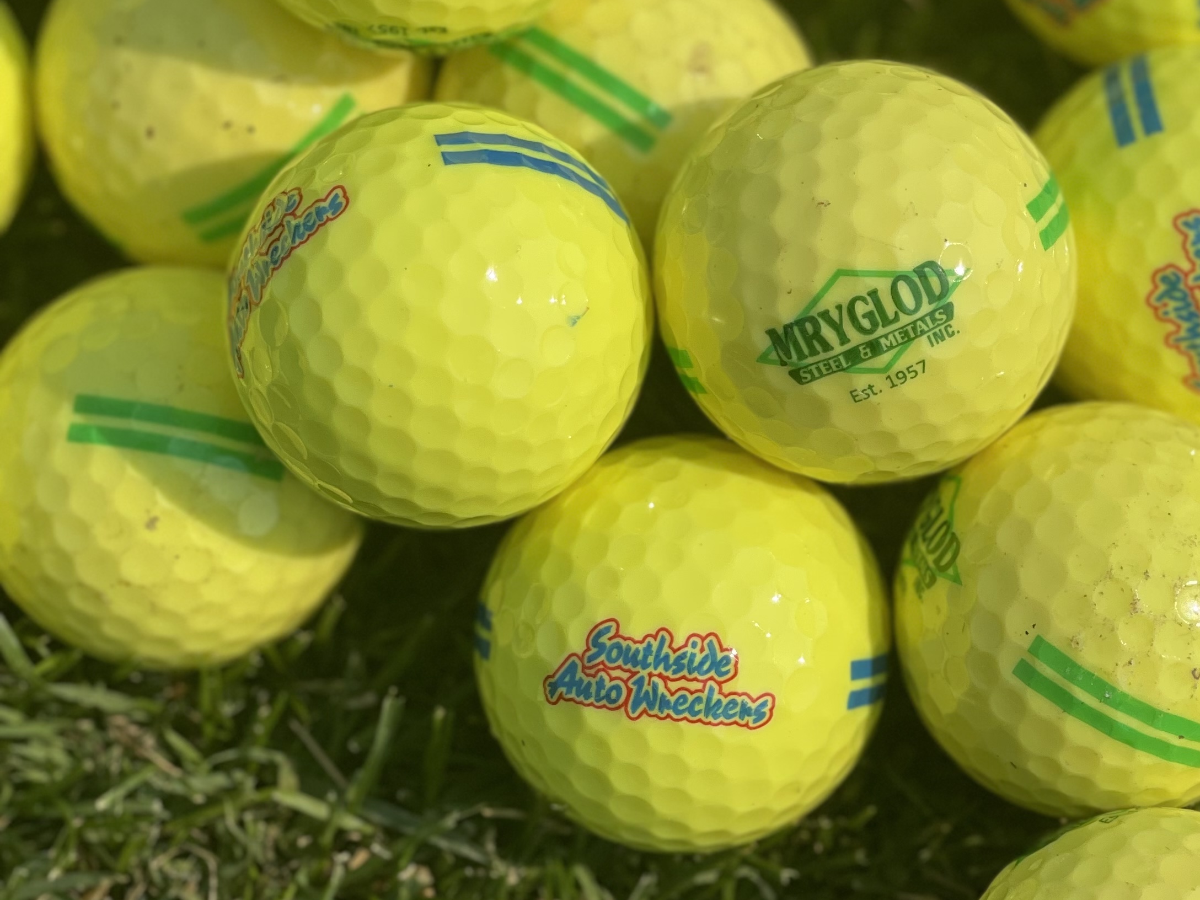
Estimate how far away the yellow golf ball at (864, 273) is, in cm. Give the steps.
Edges: (652, 270), (1077, 270)
Physical span ≈ 4.3 cm
Apparent span = 1077 − 652 = 425 px
Focal length ≈ 4100 px
Depth = focal length × physical span ÷ apparent span = 4100 × 4.3 ÷ 425 = 41.5 cm
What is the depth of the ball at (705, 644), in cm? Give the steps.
Edges: (682, 438), (682, 852)
Physical span ≈ 4.3 cm
Apparent span = 852 − 438 = 414 px
Depth = focal length × physical span ÷ apparent span = 4100 × 4.3 ÷ 414 = 42.6 cm
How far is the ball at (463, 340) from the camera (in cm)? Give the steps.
Edges: (225, 315), (651, 315)
Physical span ≈ 4.3 cm
Apparent span = 651 − 225 = 426 px
Depth = focal length × physical span ÷ apparent span = 4100 × 4.3 ÷ 426 = 41.4 cm
